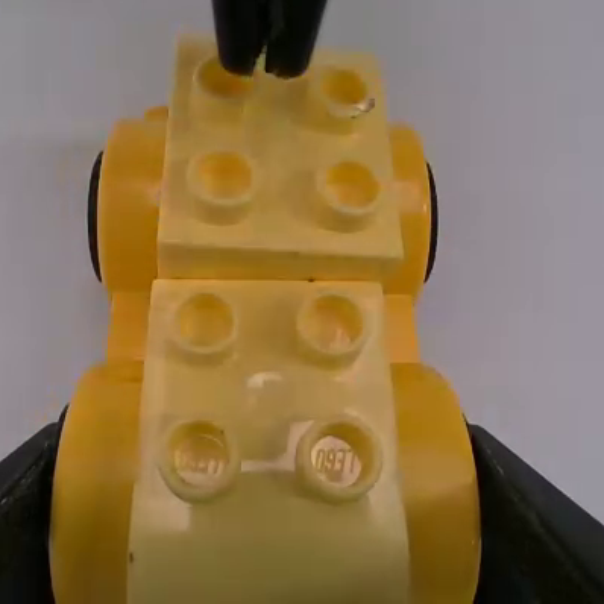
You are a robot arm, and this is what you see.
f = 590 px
Question: Along the approach direction, how far must the gripper still advance to reach the outer block seen at <279, 166>?
Answer: 1.1cm

Question: what correction lines the end effector up with the outer block seen at <279, 166>? horizontal and vertical
Options: right: 0.3cm, then up: 4.6cm | right: 0.3cm, then down: 4.6cm
Answer: right: 0.3cm, then up: 4.6cm

Question: What distance is the inner block seen at <270, 384> from the robot's fingertips?
Options: 7.0cm | 11.3cm | 4.3cm | 2.6cm
Answer: 2.6cm

